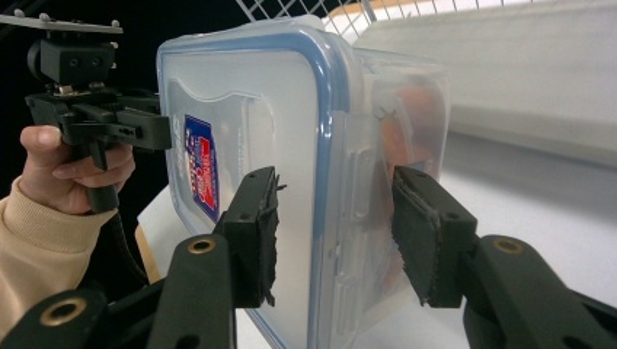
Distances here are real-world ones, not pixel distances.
Q1. The spot at (533, 31) and the spot at (98, 211): distance? Reply in plain English.
A1. approx 16.6 inches

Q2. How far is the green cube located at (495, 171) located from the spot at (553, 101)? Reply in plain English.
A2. No green cube in view, so I can't say.

Q3. Where in the image can you see the container?
A3. (320, 167)

